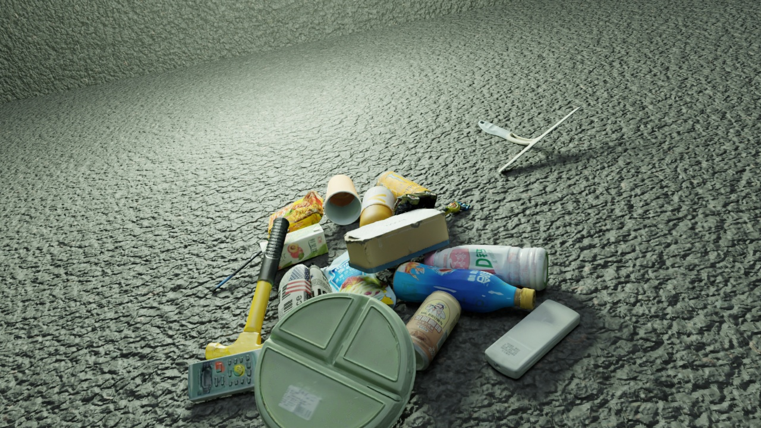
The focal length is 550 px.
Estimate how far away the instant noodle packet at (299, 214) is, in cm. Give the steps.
Opposite edges: (268, 233), (323, 200)
Actual size ≈ 13.3 cm
Size in the image = √((323 - 268)² + (233 - 200)²) = 64 px
Depth = focal length · actual size / size in the image = 550 · 13.3 / 64 = 114.3 cm
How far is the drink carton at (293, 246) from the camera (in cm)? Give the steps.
Opposite edges: (262, 252), (324, 232)
Actual size ≈ 12.5 cm
Size in the image = √((324 - 262)² + (252 - 232)²) = 65 px
Depth = focal length · actual size / size in the image = 550 · 12.5 / 65 = 105.8 cm
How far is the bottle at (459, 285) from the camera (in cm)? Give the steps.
Opposite edges: (393, 279), (535, 298)
Actual size ≈ 22.4 cm
Size in the image = √((535 - 393)² + (298 - 279)²) = 143 px
Depth = focal length · actual size / size in the image = 550 · 22.4 / 143 = 86.2 cm
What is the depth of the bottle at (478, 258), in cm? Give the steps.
Opposite edges: (427, 256), (547, 281)
Actual size ≈ 20.0 cm
Size in the image = √((547 - 427)² + (281 - 256)²) = 123 px
Depth = focal length · actual size / size in the image = 550 · 20.0 / 123 = 89.4 cm
